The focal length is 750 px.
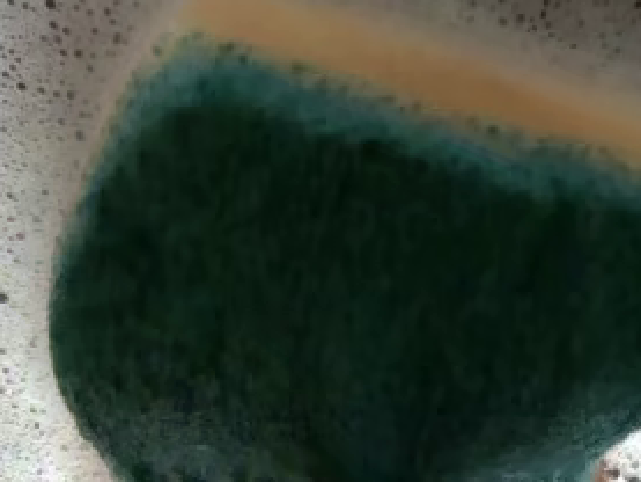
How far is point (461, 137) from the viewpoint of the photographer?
78mm

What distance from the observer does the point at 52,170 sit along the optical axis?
3.60 inches

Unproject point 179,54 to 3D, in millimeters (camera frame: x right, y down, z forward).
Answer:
(-15, -20, 83)

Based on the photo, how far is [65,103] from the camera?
89 millimetres

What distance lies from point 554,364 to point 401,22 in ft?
0.135

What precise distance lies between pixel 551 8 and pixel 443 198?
25 millimetres

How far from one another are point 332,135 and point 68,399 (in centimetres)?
4.7

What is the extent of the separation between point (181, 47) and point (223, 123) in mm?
12

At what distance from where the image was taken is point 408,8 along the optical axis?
0.268 feet

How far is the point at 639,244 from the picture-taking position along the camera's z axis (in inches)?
3.11

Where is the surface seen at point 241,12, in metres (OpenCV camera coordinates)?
(-0.008, -0.025, 0.083)

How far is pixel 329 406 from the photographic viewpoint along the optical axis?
0.083 meters

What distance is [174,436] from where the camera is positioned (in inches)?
3.48

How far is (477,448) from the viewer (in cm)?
8.5

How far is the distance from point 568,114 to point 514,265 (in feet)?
0.059

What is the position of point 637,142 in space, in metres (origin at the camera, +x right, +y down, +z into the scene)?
(0.036, -0.011, 0.082)

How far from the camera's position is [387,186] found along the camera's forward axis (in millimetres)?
77

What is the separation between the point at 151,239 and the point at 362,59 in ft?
0.098
